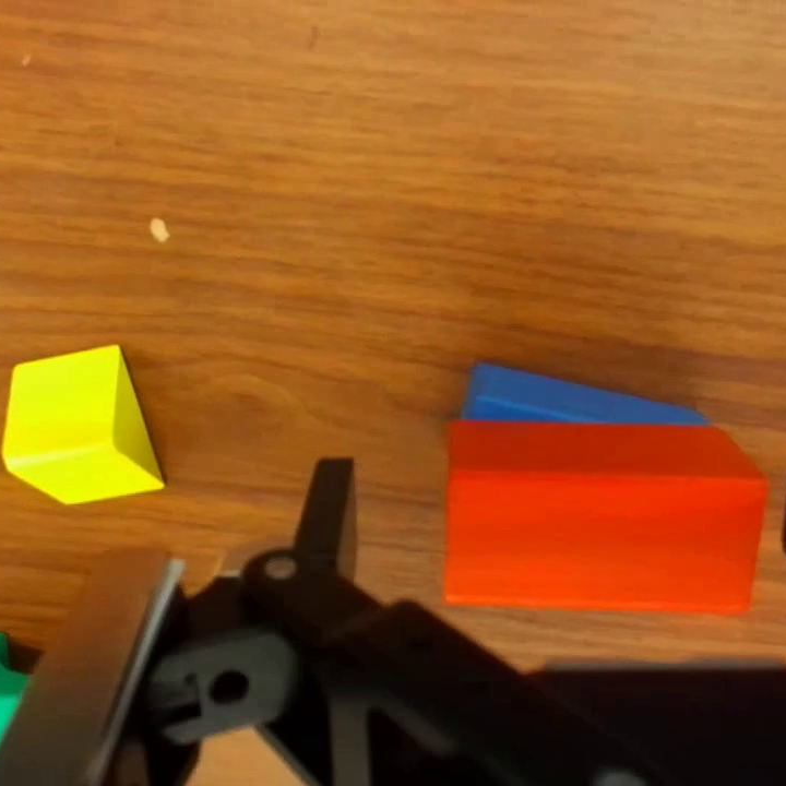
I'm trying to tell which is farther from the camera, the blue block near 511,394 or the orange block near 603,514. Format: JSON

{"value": "blue block"}

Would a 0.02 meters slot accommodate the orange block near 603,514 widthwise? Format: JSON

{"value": false}

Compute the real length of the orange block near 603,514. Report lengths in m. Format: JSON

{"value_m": 0.060}

